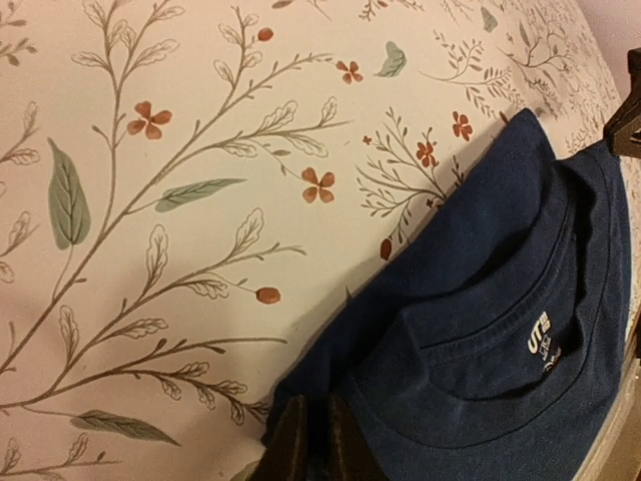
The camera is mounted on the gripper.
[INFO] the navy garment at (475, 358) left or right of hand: right
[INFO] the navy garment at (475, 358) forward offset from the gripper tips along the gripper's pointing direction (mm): 25
